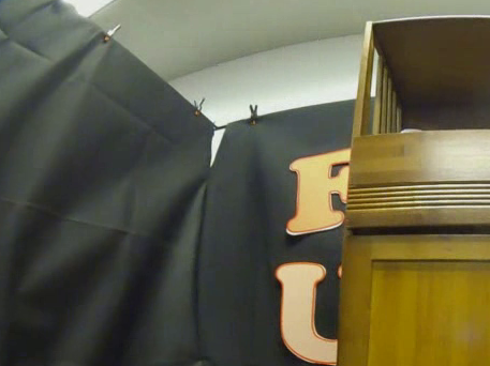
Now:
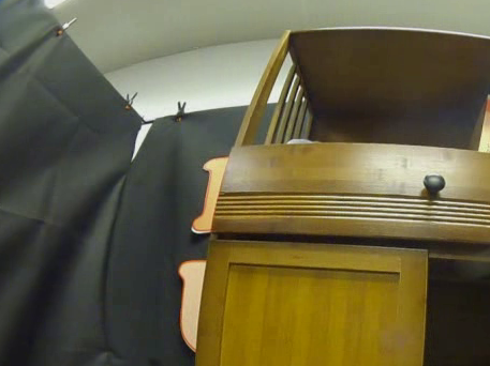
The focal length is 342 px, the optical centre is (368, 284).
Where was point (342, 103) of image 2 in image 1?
[432, 94]
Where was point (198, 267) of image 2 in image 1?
[300, 268]
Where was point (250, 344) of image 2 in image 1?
[402, 345]
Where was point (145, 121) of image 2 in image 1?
[217, 126]
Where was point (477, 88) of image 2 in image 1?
out of view
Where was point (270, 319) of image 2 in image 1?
[425, 317]
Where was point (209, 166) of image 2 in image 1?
[296, 166]
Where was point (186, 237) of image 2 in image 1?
[279, 239]
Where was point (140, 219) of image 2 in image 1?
[229, 224]
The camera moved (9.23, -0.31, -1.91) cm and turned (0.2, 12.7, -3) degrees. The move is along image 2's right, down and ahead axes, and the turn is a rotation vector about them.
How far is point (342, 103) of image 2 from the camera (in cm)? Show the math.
Same point in image 1: (432, 94)
Lens distortion: too large to triangulate
Depth ≈ 77.8 cm
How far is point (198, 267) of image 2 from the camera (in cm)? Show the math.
Same point in image 1: (300, 268)
Lens distortion: too large to triangulate
Depth ≈ 87.8 cm
